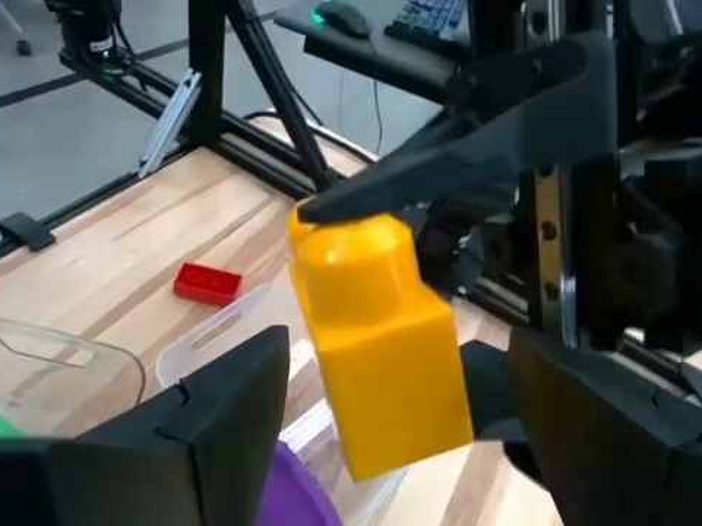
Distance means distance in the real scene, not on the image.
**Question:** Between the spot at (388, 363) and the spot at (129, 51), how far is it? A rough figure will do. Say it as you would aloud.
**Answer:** eighty-two centimetres

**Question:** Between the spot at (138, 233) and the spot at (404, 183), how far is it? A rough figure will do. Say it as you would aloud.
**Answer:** fifty-one centimetres

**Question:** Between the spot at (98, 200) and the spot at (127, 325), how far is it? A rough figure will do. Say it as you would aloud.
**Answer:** nineteen centimetres

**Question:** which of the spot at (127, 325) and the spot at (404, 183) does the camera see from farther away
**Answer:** the spot at (127, 325)

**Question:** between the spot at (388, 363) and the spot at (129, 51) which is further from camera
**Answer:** the spot at (129, 51)

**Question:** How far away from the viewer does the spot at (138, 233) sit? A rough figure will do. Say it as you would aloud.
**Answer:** fifty-five centimetres

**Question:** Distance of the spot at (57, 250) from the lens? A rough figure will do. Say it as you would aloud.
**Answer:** fifty-one centimetres

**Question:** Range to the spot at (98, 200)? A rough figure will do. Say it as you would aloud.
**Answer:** fifty-seven centimetres

